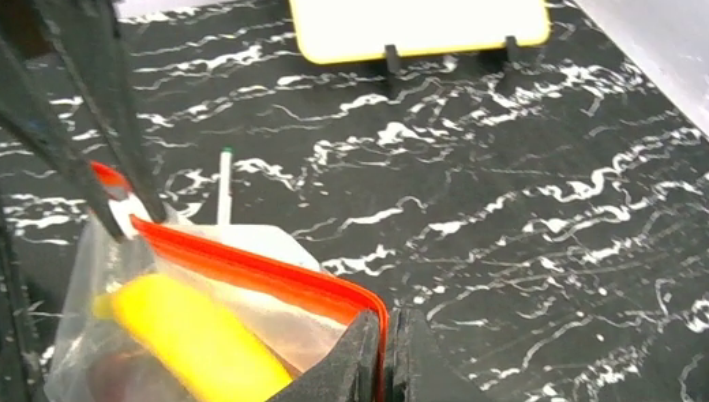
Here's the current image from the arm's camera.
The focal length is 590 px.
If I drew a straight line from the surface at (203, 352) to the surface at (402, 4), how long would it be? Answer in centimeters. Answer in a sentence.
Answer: The distance separating the surface at (203, 352) and the surface at (402, 4) is roughly 53.2 centimeters.
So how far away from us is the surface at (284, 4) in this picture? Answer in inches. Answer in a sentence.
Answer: The range from the camera to the surface at (284, 4) is 28.9 inches.
